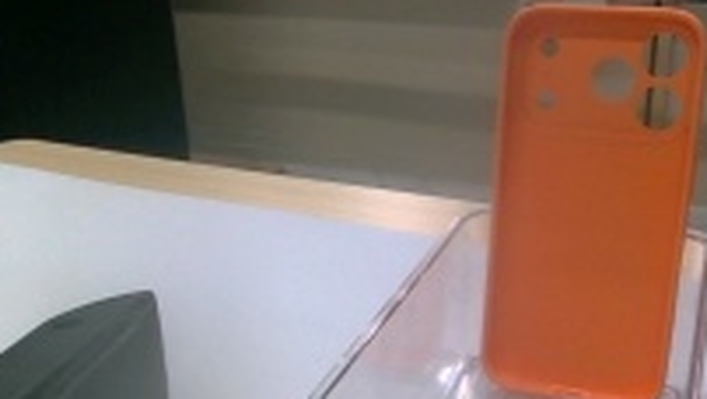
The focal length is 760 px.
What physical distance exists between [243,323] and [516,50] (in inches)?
7.36

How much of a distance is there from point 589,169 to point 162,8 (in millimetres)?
1249

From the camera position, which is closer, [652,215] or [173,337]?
[652,215]

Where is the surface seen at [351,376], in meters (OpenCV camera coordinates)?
(0.000, 0.050, 0.215)

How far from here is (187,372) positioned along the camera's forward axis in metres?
0.35

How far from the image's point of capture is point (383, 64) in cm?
163.4

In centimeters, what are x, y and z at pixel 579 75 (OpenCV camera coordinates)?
(8.5, -4.7, 28.2)

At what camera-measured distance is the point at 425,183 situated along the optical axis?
1698 mm

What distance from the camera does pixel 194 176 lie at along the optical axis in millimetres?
642

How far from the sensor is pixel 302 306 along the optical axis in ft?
1.28

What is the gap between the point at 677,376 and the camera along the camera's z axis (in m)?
0.30

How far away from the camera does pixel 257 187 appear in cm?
60.9

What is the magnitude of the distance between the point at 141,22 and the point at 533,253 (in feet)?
4.16

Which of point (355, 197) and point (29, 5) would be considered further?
point (29, 5)

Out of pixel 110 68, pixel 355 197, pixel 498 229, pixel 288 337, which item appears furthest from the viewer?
pixel 110 68

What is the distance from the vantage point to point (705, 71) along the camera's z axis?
25.6 centimetres

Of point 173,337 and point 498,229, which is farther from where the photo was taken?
point 173,337

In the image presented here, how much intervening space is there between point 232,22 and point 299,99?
217 mm

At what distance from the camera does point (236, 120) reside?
73.33 inches

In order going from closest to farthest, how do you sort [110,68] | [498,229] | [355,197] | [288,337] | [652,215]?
[652,215] < [498,229] < [288,337] < [355,197] < [110,68]

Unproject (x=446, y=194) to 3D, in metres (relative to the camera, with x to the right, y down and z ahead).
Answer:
(0.209, -0.010, 1.682)

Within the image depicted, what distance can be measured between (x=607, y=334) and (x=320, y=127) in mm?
1503

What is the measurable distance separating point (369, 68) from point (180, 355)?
4.416 feet
